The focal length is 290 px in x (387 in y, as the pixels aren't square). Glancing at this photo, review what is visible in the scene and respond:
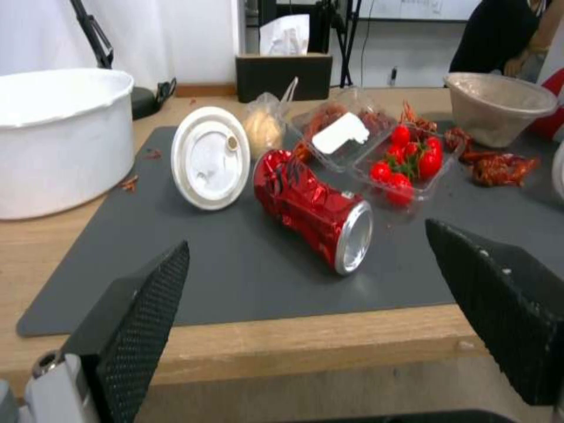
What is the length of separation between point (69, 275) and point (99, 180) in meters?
0.120

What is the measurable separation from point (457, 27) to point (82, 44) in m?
3.169

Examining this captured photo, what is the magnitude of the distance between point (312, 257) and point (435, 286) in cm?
11.3

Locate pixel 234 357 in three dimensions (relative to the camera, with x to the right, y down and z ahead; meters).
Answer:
(-0.033, 0.078, 0.215)

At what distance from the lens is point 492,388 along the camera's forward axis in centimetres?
111.0

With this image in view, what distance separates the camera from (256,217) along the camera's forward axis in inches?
13.36

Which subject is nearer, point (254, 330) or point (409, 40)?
point (254, 330)

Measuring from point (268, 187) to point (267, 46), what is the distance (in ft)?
1.611

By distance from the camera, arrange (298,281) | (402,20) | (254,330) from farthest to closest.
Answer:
(402,20)
(298,281)
(254,330)

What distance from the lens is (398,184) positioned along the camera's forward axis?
1.113ft

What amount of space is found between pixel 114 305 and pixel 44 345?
0.647 ft

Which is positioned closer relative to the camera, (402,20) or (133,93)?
(133,93)

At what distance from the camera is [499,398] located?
1.080 m

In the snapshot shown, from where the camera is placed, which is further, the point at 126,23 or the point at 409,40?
the point at 409,40

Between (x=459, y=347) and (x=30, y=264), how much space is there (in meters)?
0.395

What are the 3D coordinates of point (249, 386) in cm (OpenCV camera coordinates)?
(-11.1, 46.8, 106.8)

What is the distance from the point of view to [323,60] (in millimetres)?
685

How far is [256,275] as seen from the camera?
0.892 feet

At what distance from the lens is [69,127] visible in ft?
1.014

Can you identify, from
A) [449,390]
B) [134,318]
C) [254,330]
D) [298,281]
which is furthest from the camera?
[449,390]

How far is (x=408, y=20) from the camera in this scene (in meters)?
2.542

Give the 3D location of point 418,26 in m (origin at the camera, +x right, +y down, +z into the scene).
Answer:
(1.319, -1.358, 2.704)

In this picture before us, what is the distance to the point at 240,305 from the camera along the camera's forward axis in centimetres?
24.6
